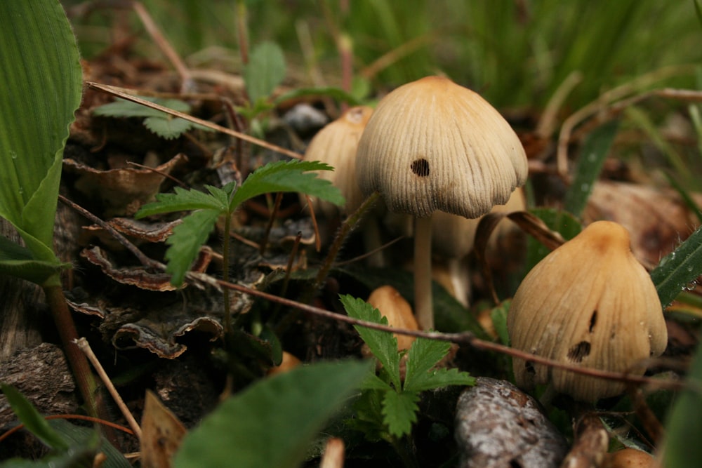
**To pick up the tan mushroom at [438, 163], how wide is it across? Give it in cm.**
Best guess: 3.4 cm.

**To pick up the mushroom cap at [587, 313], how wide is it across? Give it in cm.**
Best guess: 3.1 cm.

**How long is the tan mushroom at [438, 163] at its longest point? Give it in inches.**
Approximately 2.0 in.

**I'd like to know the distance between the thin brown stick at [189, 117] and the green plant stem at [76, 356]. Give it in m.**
Close to 0.062 m.

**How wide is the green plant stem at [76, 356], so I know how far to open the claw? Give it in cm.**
The green plant stem at [76, 356]: about 0.4 cm.

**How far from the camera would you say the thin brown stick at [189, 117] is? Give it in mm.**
About 179 mm.

